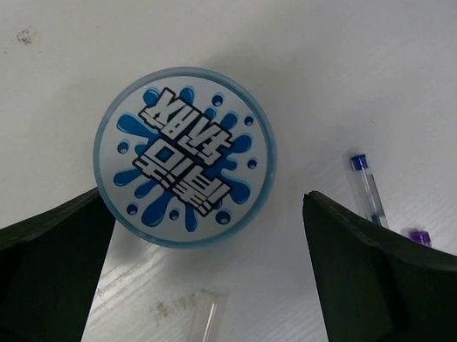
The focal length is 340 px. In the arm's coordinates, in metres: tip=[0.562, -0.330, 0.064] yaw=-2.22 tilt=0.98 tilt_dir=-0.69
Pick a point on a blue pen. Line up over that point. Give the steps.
Blue pen: pixel (374, 212)
Where the gripper would land: (207, 196)
Error right in the image ≈ 0.094 m
Error up in the image ≈ -0.009 m
Image right, in the arm's axes = (cos(yaw), sin(yaw)) = (cos(-2.22), sin(-2.22)) = (-0.605, -0.797)
Image up, in the arm's axes = (-sin(yaw), cos(yaw)) = (0.797, -0.605)
Move = error right · image right + error up · image up = 0.094 · (-0.605, -0.797) + (-0.009) · (0.797, -0.605) = (-0.064, -0.069) m
Target = tip + move = (0.562, -0.330) + (-0.064, -0.069) = (0.498, -0.399) m
Distance to move = √((-0.064)² + (-0.069)²) = 0.094 m
Lined up before the move (within 0.02 m)? 0.094 ≥ 0.02, so no
